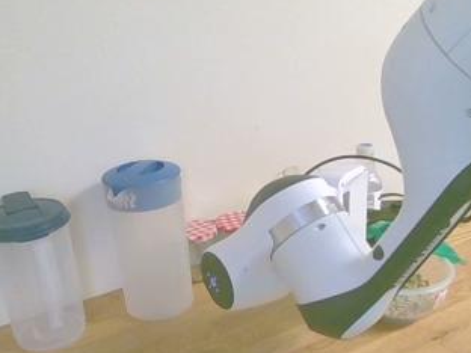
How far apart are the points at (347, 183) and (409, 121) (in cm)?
28.9
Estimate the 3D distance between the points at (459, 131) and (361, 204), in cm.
33.9
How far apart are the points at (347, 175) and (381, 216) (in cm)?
12.3
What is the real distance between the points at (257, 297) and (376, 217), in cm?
26.3
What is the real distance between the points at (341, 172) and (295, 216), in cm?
17.3
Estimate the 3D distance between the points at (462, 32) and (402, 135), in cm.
9.2
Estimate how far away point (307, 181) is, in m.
0.622
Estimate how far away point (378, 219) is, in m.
0.842
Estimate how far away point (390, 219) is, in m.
0.863
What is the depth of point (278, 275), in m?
0.671
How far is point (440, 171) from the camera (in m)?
0.477
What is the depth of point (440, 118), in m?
0.456
